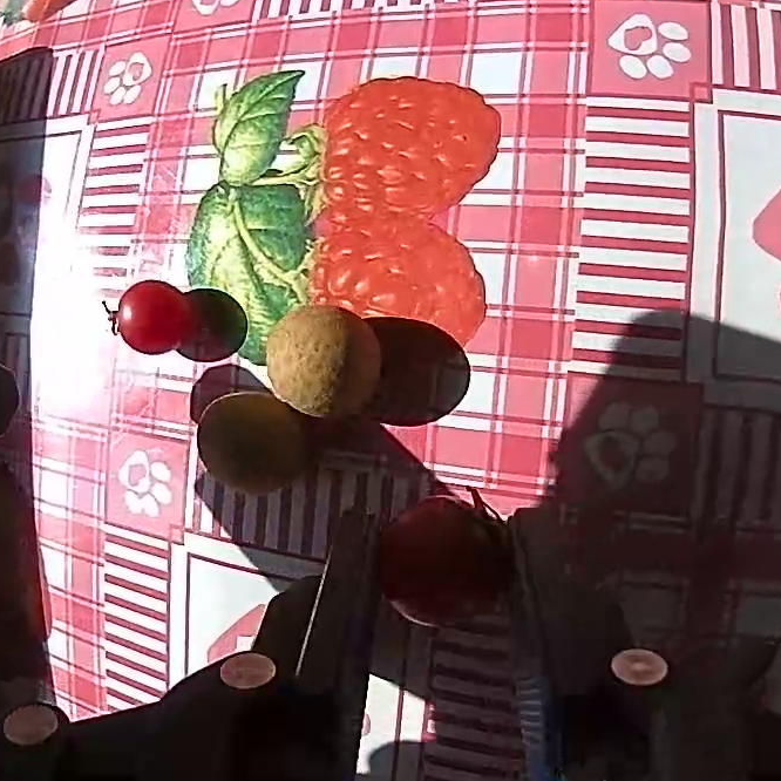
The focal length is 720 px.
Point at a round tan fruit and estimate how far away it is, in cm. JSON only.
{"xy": [250, 442], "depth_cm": 15.9}
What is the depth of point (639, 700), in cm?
7.0
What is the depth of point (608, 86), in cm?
15.9
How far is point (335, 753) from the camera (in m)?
0.069
